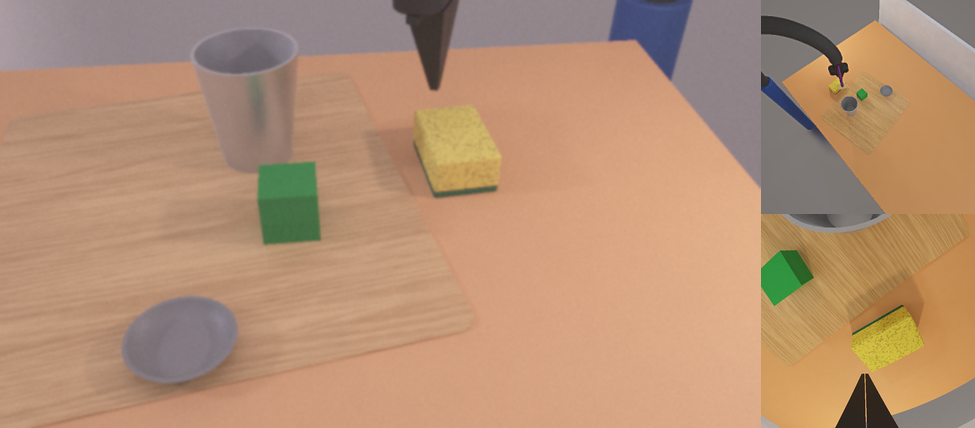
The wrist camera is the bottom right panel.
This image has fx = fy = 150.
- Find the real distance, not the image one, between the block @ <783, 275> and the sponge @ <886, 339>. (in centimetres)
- 14 cm
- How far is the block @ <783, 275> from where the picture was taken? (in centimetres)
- 13 cm
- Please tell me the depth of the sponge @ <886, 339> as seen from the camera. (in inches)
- 7 in
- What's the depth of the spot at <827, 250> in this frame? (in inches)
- 6 in
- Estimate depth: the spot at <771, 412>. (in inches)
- 13 in
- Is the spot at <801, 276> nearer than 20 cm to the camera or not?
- yes
